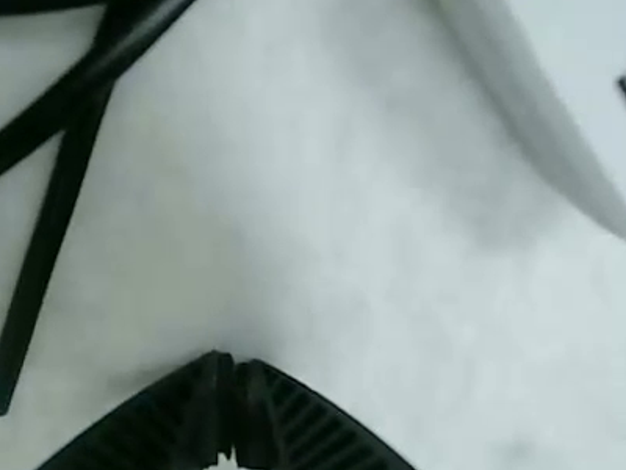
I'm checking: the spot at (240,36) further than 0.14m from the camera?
nope
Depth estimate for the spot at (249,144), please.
approximately 0.114m
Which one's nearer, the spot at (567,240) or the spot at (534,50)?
the spot at (534,50)
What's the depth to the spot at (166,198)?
approximately 0.116m
